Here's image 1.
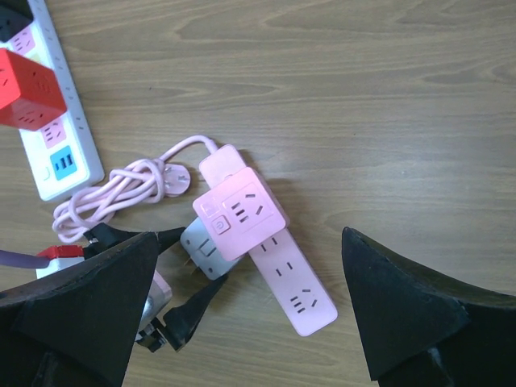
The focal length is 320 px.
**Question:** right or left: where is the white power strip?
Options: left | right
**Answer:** left

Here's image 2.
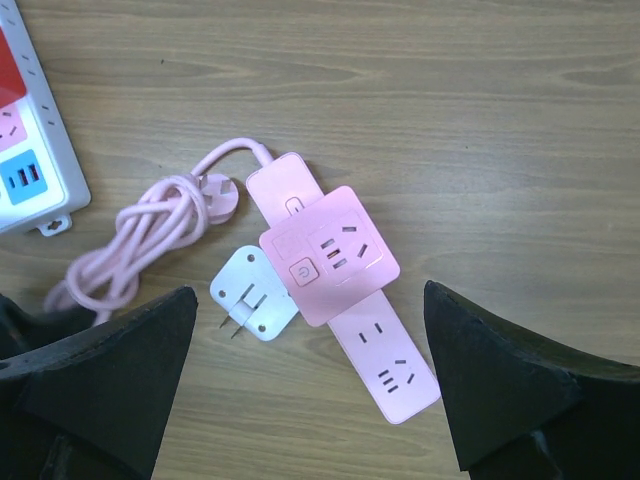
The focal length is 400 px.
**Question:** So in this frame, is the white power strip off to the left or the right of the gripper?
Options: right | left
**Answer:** left

